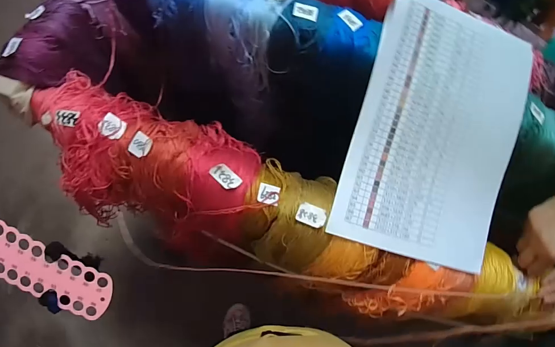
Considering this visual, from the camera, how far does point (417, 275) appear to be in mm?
374

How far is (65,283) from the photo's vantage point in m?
0.304

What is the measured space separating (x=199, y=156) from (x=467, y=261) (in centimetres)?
33.7

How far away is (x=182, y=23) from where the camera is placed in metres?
0.391

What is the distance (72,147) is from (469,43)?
0.481m

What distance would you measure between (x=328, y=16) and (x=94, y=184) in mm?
332

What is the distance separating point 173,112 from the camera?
0.589m

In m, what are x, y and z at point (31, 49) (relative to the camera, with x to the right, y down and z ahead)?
(-0.287, -0.141, 0.318)

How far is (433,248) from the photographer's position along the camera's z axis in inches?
14.61

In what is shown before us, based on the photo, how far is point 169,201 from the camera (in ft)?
1.245

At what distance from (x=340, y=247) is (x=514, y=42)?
0.338 meters

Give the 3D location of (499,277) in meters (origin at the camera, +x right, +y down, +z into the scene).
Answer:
(0.288, 0.140, 0.375)

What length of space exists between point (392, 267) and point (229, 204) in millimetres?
196

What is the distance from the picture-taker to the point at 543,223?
0.359 m

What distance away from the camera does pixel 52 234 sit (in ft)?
4.066

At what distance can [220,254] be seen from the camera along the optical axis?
0.920m

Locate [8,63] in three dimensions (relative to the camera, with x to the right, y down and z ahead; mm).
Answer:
(-319, -125, 311)
